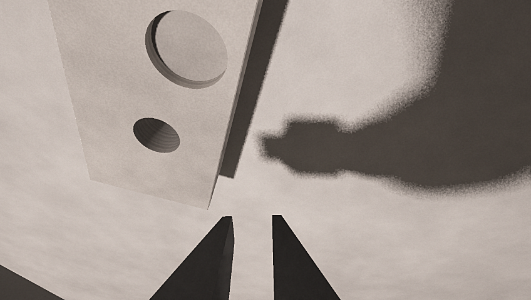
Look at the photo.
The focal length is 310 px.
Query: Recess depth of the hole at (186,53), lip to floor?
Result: 0.7 cm
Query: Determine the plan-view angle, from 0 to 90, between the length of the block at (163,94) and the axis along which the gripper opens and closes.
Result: 73°
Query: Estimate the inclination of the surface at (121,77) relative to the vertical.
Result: 90°
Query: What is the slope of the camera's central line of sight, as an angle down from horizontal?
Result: 45°
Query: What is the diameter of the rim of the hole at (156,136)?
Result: 2.5 cm
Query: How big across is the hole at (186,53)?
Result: 3.4 cm
